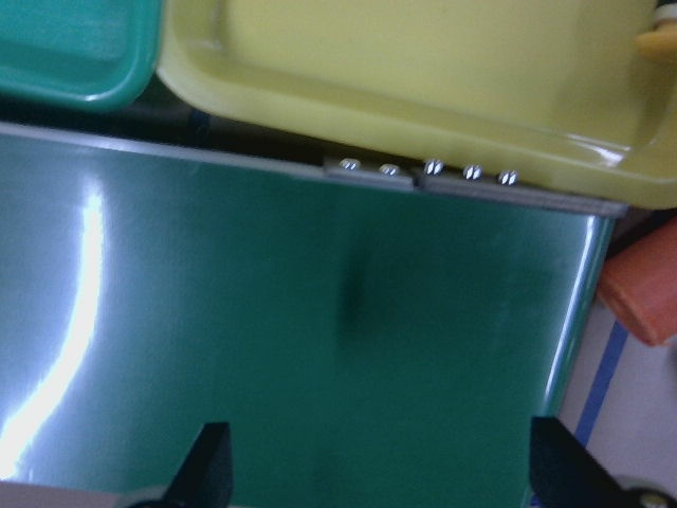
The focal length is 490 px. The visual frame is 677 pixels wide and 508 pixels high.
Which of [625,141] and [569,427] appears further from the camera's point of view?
[569,427]

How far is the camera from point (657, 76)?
23.1cm

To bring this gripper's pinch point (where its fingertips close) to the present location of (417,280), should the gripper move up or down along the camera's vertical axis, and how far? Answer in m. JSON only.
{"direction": "up", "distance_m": 0.048}

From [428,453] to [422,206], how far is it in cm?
10.9

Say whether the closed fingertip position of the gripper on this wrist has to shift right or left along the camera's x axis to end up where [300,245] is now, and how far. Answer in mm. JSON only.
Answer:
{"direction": "left", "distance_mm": 28}

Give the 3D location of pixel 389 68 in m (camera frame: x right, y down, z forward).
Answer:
(0.021, -0.085, 0.228)

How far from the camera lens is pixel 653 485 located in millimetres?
299

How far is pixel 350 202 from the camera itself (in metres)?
0.182

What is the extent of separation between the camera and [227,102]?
205 mm

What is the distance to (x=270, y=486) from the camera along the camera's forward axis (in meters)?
0.216

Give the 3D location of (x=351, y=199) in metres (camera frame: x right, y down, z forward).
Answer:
(0.003, -0.019, 0.181)

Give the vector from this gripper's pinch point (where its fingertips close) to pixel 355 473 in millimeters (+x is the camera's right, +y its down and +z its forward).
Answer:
(-6, 38, 56)

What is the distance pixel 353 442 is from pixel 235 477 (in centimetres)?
5.5

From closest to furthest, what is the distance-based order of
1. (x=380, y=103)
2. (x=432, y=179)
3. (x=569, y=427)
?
(x=432, y=179)
(x=380, y=103)
(x=569, y=427)

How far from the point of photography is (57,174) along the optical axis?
177mm

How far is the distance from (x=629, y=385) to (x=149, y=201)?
27.4cm

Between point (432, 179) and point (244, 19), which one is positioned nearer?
point (432, 179)

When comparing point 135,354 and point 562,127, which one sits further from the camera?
point 562,127

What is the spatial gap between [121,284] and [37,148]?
0.057 meters

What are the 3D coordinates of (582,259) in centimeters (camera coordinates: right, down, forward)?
(9.3, 0.4, 19.2)

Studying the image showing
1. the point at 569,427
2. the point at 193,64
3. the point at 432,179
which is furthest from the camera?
the point at 569,427

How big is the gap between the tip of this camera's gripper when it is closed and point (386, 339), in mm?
46

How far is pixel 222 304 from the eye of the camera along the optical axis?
192 mm

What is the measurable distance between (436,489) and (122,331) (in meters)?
0.151

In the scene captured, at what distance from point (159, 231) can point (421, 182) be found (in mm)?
99

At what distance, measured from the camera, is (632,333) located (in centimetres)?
25.1

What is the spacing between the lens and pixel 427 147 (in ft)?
0.693
